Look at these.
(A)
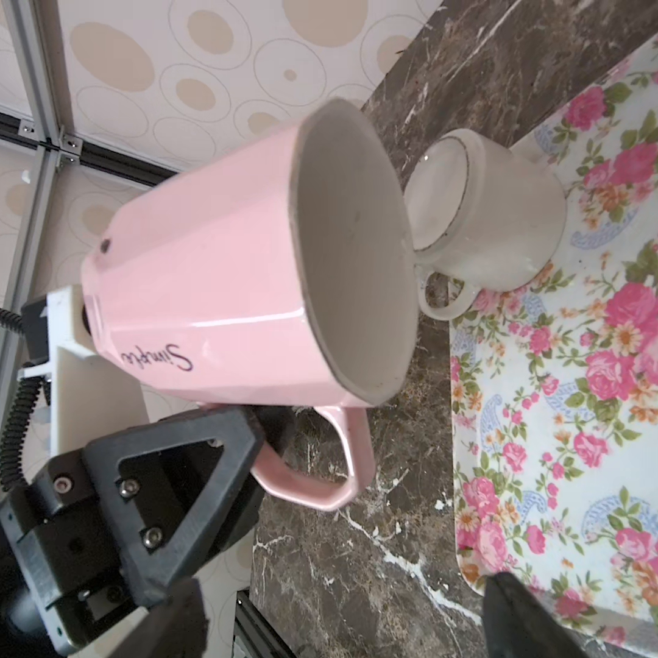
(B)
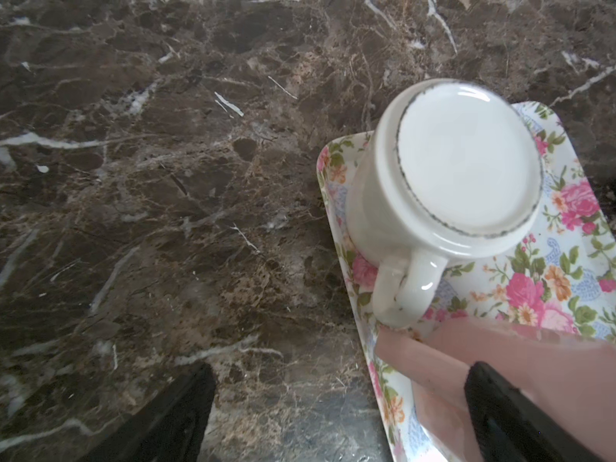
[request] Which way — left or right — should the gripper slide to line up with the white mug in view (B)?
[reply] Right
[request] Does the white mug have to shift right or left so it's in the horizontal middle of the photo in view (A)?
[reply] Left
